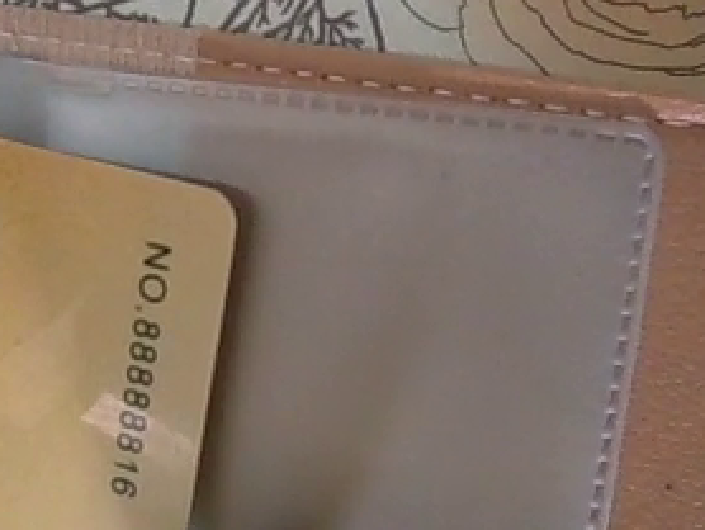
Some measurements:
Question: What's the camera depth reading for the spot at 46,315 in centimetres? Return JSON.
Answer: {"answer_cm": 9.6}

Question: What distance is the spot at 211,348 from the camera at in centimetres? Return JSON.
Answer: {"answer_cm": 9.2}

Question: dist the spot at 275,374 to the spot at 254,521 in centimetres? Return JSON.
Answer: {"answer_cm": 1.5}

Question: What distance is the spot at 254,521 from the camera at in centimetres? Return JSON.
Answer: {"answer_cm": 9.7}

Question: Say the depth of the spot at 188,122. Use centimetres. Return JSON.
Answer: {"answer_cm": 9.2}

